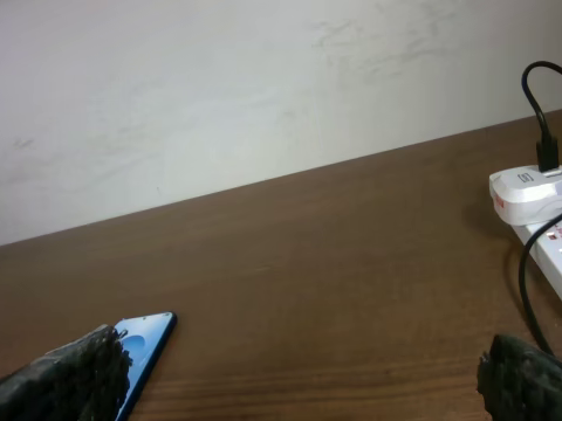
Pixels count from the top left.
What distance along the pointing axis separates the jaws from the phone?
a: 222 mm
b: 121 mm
a
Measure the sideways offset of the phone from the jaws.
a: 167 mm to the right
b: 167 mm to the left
b
